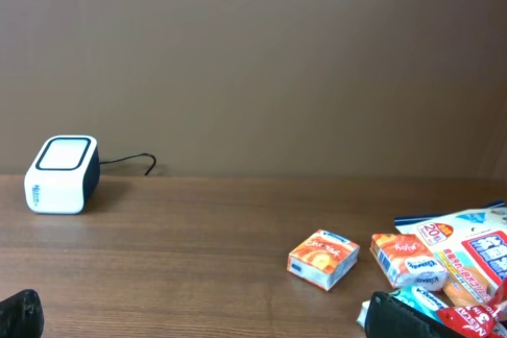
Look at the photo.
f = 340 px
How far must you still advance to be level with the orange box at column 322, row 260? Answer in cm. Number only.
22.6
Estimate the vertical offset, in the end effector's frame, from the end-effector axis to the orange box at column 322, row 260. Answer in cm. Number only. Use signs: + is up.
-15.6
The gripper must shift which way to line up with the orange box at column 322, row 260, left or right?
right
